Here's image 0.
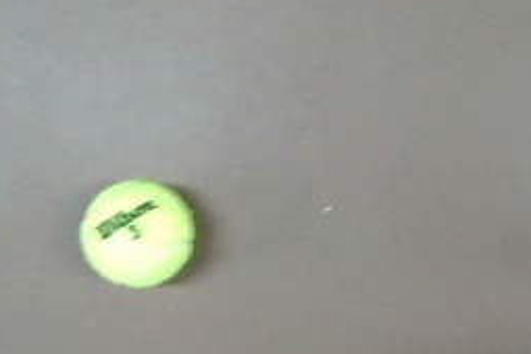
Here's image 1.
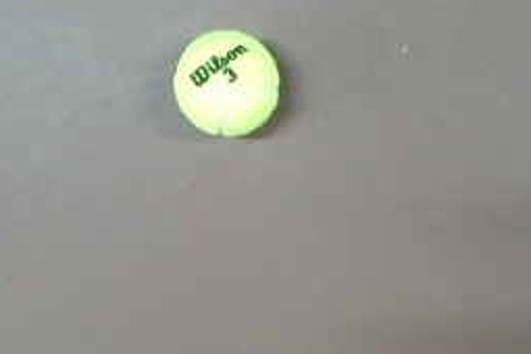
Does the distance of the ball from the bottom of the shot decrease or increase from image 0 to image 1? increase
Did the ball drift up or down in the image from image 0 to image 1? up
